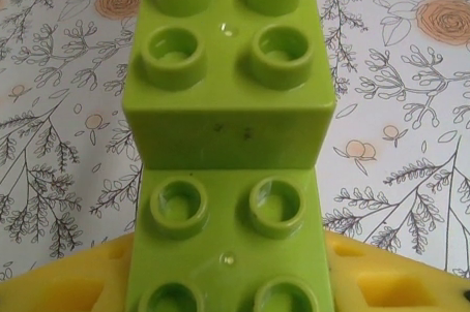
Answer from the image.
The gripper tips — how far from the lime-green lego brick at x=204, y=244? Roughly is fine. 0.03 metres
